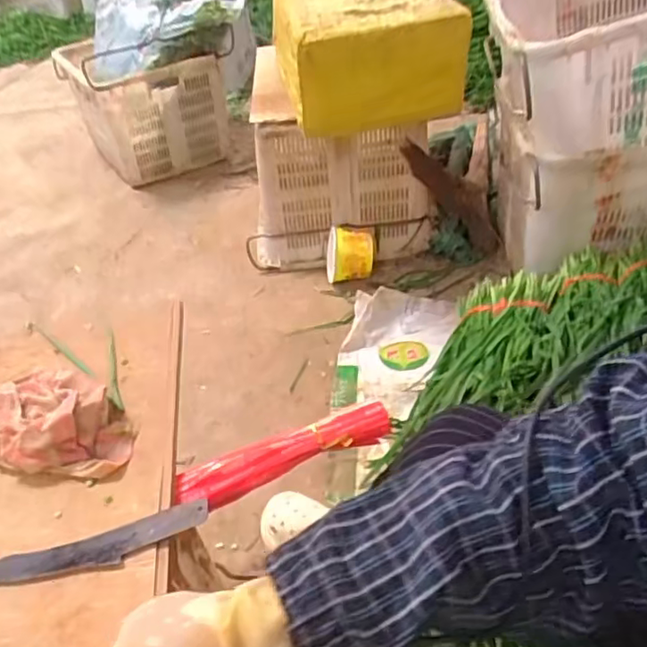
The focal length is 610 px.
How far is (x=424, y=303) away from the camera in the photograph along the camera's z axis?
1.401 m

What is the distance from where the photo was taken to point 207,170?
7.010ft

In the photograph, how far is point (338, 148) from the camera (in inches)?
57.43

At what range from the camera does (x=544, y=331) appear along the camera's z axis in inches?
41.52

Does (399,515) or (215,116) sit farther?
(215,116)

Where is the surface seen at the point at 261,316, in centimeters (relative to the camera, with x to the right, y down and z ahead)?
(-15.0, -1.4, 143.4)

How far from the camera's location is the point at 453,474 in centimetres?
36.3

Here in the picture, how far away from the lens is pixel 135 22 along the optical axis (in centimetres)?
195.0

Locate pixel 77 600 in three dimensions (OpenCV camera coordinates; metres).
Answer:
(-0.204, 0.229, 0.471)

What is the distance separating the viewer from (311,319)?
4.697 ft

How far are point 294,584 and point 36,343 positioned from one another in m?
0.562

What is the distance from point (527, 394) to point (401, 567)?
0.650 meters

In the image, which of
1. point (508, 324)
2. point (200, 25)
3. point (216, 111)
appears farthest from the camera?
point (216, 111)

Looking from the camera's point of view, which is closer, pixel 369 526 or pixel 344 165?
pixel 369 526

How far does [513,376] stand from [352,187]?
0.727m

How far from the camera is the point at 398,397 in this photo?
1.186 metres

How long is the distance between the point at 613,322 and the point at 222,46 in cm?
149.1

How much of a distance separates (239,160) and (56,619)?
1959 mm

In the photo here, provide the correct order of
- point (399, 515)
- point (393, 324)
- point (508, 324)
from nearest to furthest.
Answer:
point (399, 515), point (508, 324), point (393, 324)

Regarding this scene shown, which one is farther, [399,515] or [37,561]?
[37,561]

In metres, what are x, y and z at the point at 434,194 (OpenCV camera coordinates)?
(0.265, -0.311, 1.561)

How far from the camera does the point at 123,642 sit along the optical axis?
32.5cm

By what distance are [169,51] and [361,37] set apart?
3.050ft
